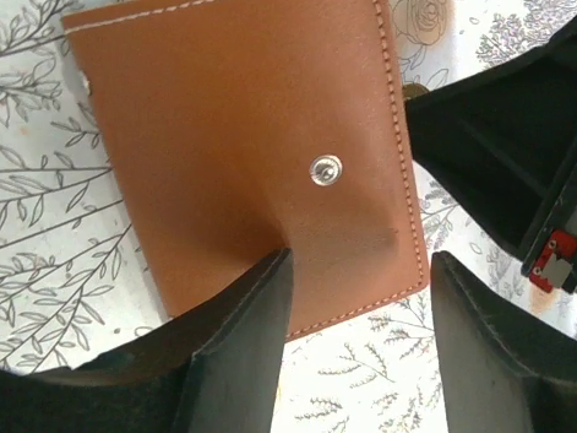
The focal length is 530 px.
**So how far is point [308, 151] from the card holder seen at [240, 126]? Reply in plain English.**
Best guess: 0.019 meters.

**Which one's further back, the card holder seen at [240, 126] or point [496, 123]? Reply in plain English.**
Probably point [496, 123].

**From where this photo was taken, how far away is point [308, 151]? Reply in plain English.**
Close to 0.142 meters.

**What distance is point [39, 164] from the camera at? Reply in plain English.**
Looks like 0.145 meters.

**Could you estimate how far point [397, 380] is from the camera? Reply in plain English.**
Around 0.249 meters.

**What's the z-distance of point [197, 0] from the camera? Reply in plain English.**
0.124 meters.

**How far off is point [28, 288] from whoever took this picture? Reply in plain English.**
0.149 meters, roughly.

**How far is point [87, 149] from me, looking through this camera? Reply in plain English.**
Close to 0.150 meters.

